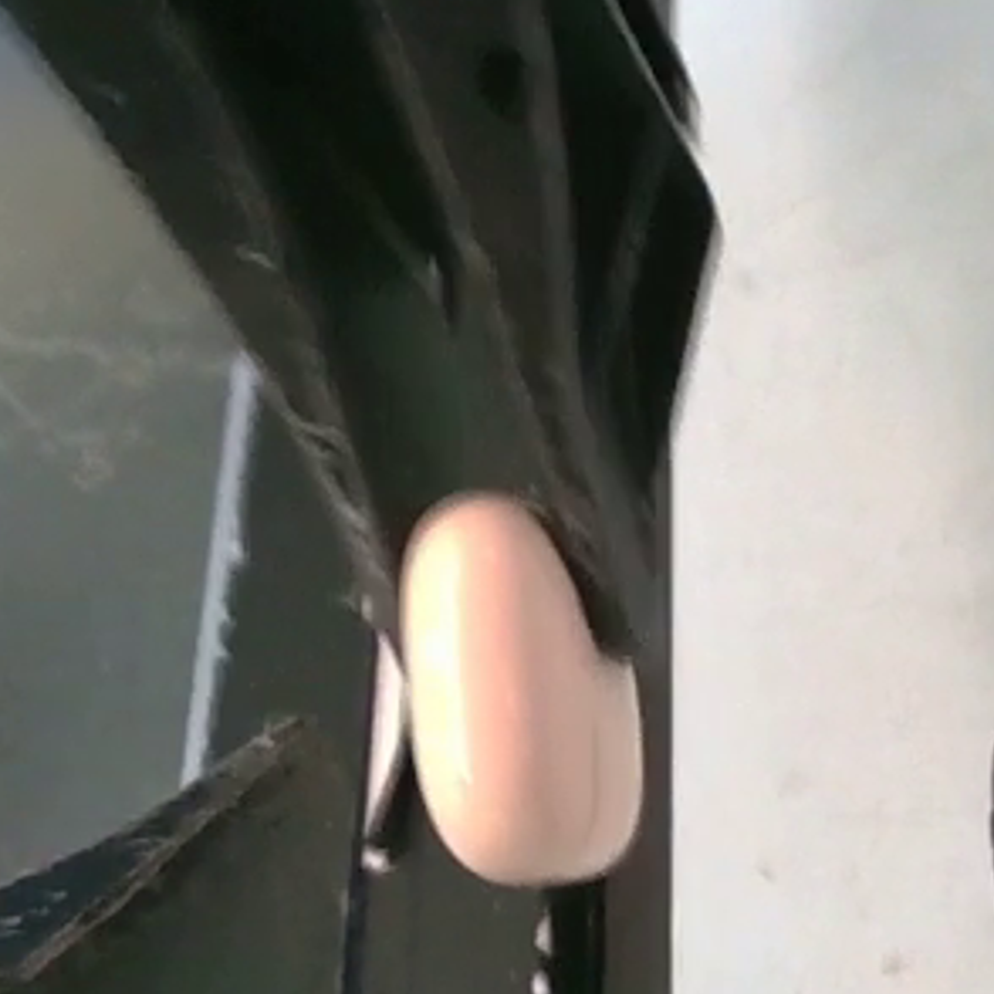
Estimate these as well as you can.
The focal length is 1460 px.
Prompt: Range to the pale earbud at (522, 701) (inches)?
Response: 7.3 inches.

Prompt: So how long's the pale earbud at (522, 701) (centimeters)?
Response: 5.1 centimeters.

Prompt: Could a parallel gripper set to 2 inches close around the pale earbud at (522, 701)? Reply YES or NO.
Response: YES.

